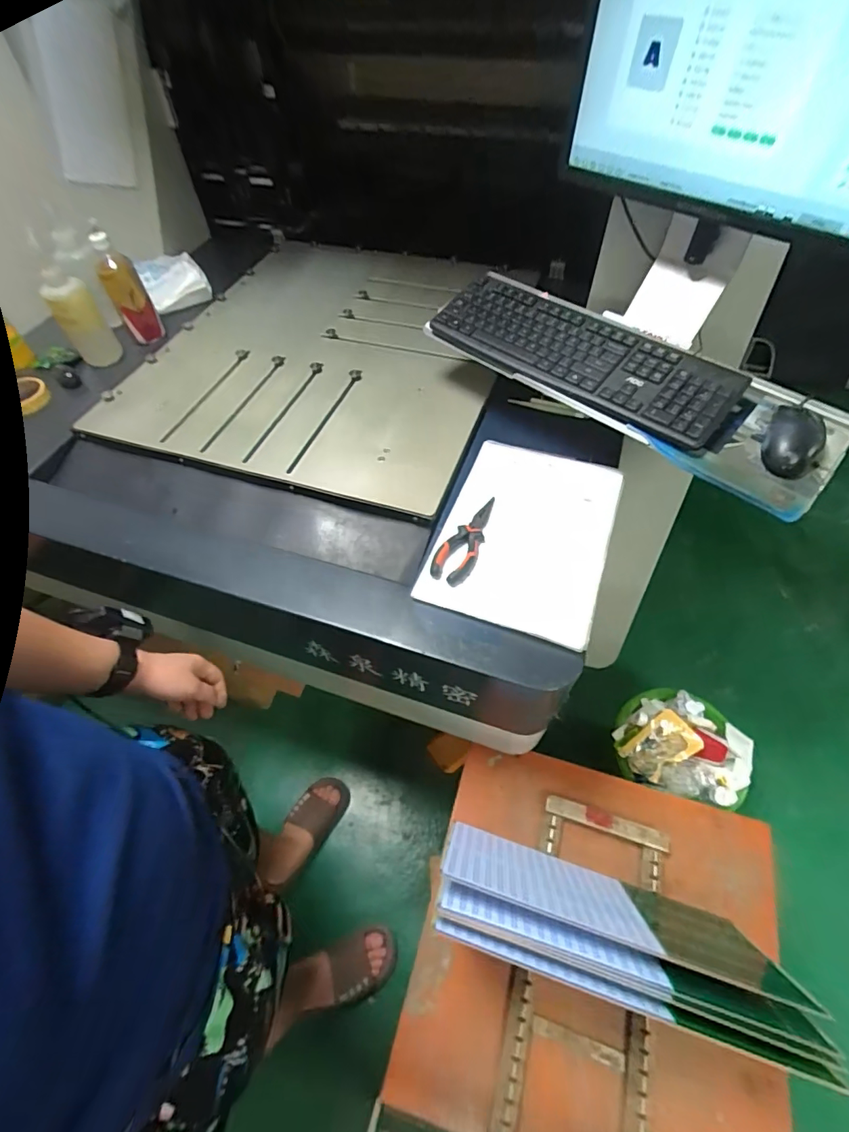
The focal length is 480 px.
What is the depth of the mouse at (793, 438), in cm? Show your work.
Opposite edges: (793, 405), (793, 480)
True size ≈ 9.3 cm
Size in pixels = 480 − 405 = 75 px
Distance from the camera = focal length × true size ÷ size in pixels = 480 × 9.3 ÷ 75 = 59.5 cm
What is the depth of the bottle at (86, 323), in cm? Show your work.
Opposite edges: (49, 267), (108, 367)
True size ≈ 22.3 cm
Size in pixels = √((108 − 49)² + (367 − 267)²) = 116 px
Distance from the camera = focal length × true size ÷ size in pixels = 480 × 22.3 ÷ 116 = 92.3 cm
